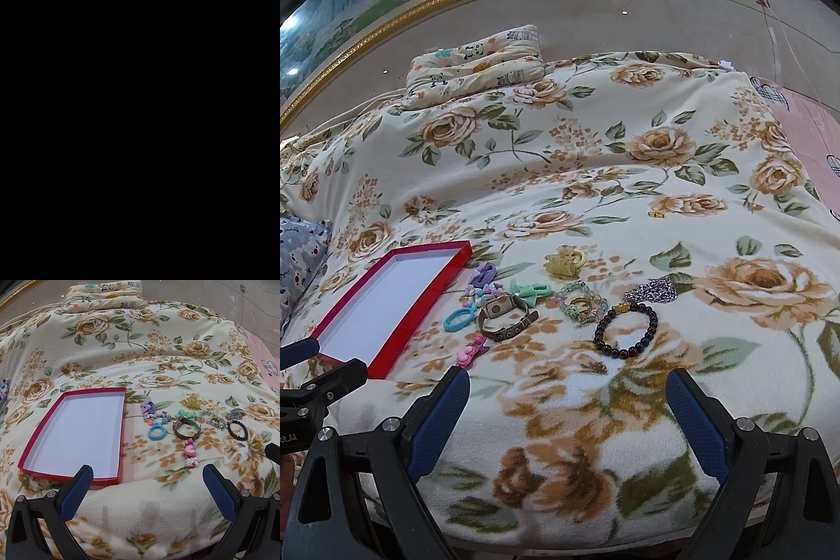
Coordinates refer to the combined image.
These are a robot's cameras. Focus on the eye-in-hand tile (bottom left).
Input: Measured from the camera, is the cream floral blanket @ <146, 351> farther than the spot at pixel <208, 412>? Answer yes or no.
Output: yes
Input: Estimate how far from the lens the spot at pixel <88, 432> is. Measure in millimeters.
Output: 282
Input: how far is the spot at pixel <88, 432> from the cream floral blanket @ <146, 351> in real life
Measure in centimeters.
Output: 54
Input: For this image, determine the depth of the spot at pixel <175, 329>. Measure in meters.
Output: 0.63
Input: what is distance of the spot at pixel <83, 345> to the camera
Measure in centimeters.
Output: 53
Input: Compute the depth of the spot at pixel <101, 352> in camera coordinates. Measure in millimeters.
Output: 570
